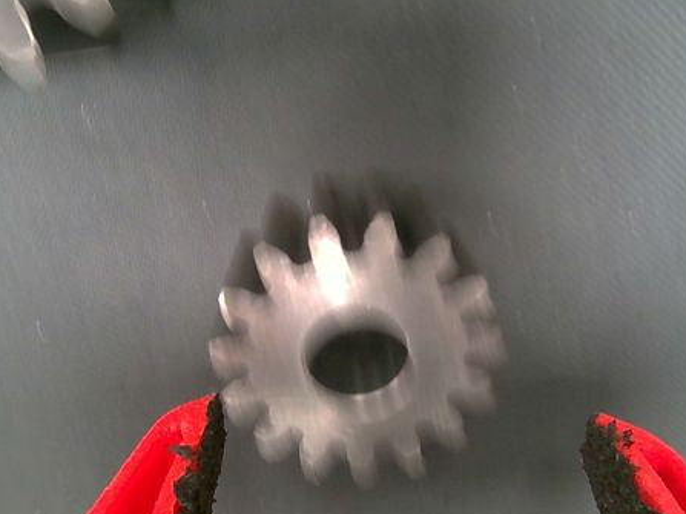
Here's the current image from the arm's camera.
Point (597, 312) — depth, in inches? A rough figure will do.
roughly 5 inches
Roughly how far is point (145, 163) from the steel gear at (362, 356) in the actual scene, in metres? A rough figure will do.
roughly 0.05 metres
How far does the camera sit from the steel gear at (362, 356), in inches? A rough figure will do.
roughly 4 inches
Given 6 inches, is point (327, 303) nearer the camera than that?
yes
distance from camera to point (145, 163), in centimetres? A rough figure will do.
roughly 10 centimetres
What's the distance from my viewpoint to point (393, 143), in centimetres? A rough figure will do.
roughly 10 centimetres
